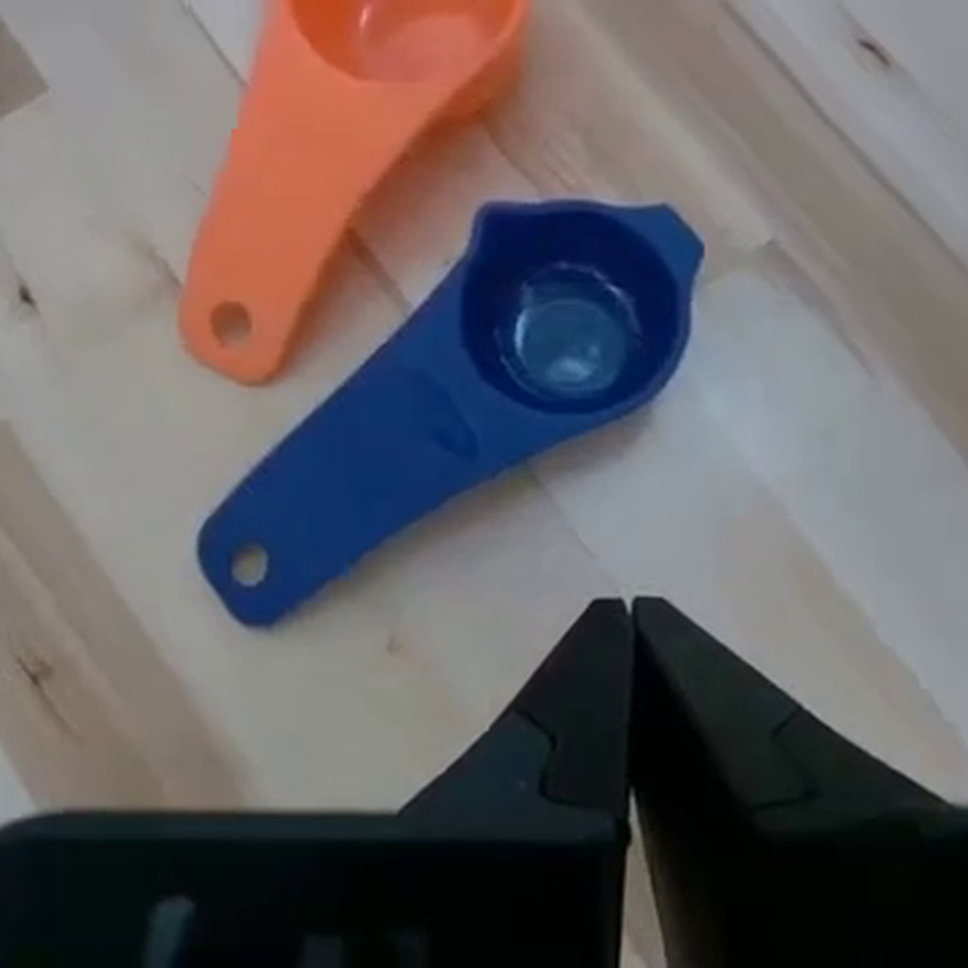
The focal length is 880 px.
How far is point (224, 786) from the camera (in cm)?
19.2
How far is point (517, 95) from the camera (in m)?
0.23
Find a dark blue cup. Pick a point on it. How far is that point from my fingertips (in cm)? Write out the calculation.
Where the fingertips would meet: pixel (632, 638), depth ≈ 10.9 cm
Dark blue cup: pixel (477, 391), depth ≈ 19.1 cm
Forward = object depth - fingertip depth = 19.1 - 10.9 = 8.2 cm
Right of the fingertips ≈ -2.6 cm
Down from the fingertips ≈ -4.0 cm
Straight-line distance = √(forward² + right² + down²) = √(8.2² + (-2.6)² + (-4.0)²) = 9.5 cm
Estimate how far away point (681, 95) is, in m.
0.23
